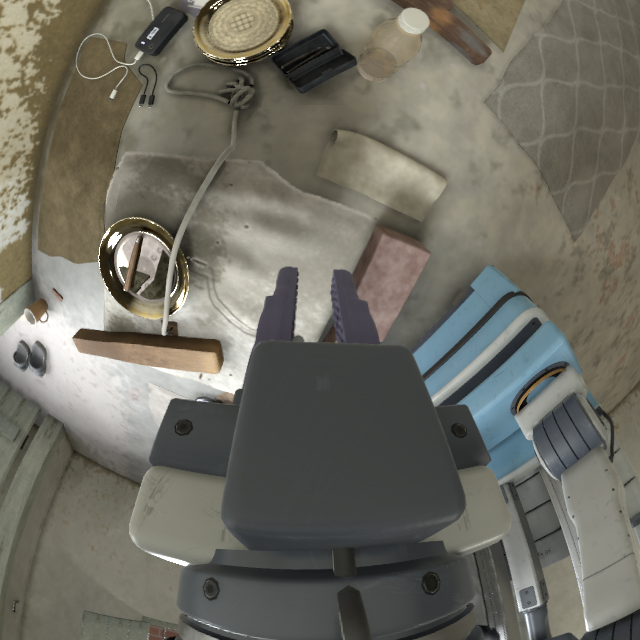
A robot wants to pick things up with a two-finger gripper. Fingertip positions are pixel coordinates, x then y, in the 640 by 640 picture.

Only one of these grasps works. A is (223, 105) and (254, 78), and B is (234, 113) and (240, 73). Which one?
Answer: B

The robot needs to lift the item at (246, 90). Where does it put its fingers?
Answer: [[234, 75], [244, 113]]

